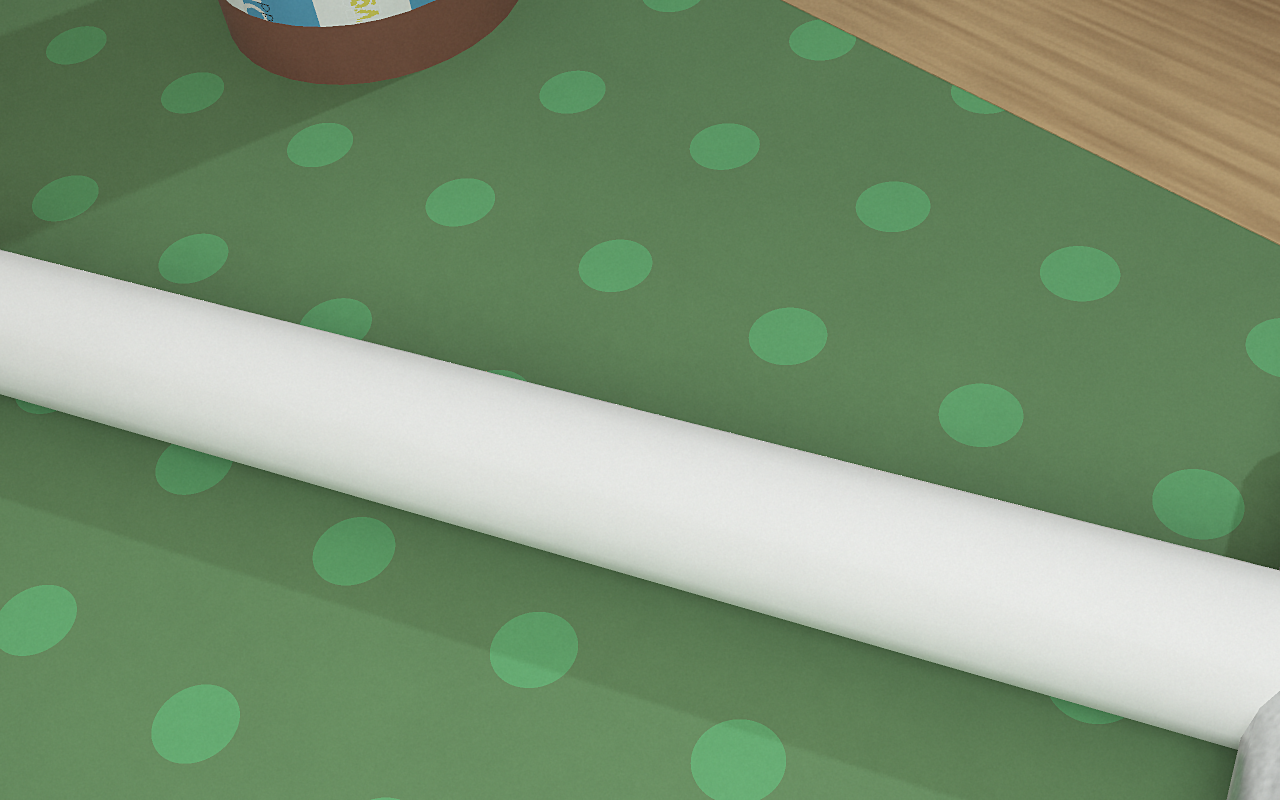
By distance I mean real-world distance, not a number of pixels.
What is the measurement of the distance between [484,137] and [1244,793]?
0.644ft

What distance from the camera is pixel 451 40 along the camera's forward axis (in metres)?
0.356

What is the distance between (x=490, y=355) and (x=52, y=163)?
11.5 cm

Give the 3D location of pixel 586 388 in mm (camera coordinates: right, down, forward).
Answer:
(-9, -2, 293)

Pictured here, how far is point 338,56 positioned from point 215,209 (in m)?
0.043

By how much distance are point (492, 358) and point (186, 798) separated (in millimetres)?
93

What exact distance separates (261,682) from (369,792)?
0.028 metres

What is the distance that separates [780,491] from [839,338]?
59 mm

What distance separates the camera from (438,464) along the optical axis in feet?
0.848

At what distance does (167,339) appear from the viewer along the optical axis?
27.7 cm

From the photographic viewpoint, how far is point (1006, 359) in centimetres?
28.6

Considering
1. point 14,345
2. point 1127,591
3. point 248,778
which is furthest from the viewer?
point 14,345

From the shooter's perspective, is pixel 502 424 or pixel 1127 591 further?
pixel 502 424

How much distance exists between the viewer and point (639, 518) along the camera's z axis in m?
0.247

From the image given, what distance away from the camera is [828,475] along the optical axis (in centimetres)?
24.3

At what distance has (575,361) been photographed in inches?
11.72

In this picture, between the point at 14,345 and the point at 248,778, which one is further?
the point at 14,345

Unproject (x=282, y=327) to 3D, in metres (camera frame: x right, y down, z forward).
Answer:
(-0.058, -0.012, 0.278)

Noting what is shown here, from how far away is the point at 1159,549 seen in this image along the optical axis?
9.03 inches

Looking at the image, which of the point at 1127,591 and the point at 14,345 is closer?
the point at 1127,591

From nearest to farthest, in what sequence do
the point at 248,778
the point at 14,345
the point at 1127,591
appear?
1. the point at 1127,591
2. the point at 248,778
3. the point at 14,345

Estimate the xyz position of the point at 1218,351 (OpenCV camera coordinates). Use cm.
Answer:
(9.6, -0.8, 28.2)

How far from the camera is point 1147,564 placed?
22.6 cm
